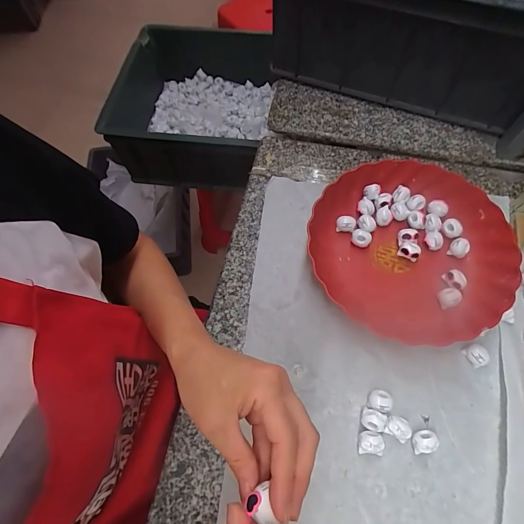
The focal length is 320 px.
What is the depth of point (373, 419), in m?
0.337
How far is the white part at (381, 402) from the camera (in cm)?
35.4
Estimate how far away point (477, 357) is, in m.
0.362
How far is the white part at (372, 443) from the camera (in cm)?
33.8
